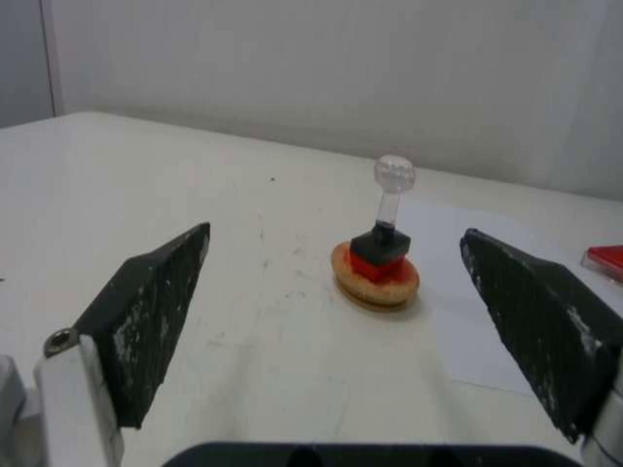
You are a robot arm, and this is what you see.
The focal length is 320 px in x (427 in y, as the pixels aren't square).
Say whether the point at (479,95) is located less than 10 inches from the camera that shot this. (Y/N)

N

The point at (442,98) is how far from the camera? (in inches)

Roughly 23.1 inches

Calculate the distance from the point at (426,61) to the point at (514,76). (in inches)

Roughly 6.7 inches

